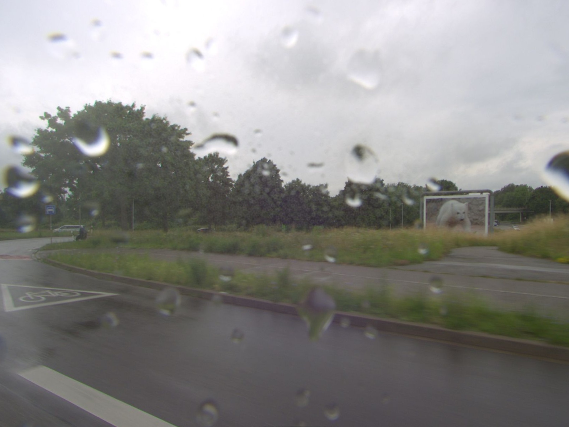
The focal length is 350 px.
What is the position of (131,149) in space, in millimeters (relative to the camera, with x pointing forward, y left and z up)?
(29721, 12767, 5167)

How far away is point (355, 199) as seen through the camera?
213 ft

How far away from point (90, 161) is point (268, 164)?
32.5 metres

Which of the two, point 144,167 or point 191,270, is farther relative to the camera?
point 144,167

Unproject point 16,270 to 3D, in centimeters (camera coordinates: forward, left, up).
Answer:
(1161, 873, -180)

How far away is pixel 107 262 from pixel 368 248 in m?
9.09

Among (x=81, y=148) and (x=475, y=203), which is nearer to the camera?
(x=81, y=148)

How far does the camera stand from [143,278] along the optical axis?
30.4 ft

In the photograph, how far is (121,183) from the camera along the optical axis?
117 ft

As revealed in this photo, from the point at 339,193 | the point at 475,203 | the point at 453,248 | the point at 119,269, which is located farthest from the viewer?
the point at 339,193

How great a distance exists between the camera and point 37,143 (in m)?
32.1

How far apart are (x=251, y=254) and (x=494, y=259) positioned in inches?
351

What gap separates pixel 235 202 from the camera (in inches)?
2338

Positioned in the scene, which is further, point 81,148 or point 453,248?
point 81,148

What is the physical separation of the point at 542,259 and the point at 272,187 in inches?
1938

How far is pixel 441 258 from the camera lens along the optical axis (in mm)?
12315

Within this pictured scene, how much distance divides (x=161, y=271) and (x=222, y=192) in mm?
45804

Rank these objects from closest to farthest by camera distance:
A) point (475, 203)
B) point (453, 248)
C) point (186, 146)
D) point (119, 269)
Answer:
point (119, 269), point (453, 248), point (186, 146), point (475, 203)

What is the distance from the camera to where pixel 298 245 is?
46.7 ft

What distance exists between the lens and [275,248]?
544 inches

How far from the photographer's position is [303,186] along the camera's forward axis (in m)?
63.4

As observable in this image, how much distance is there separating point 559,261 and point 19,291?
15.4 meters

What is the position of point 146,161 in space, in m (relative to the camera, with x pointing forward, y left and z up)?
(30.34, 11.76, 4.30)
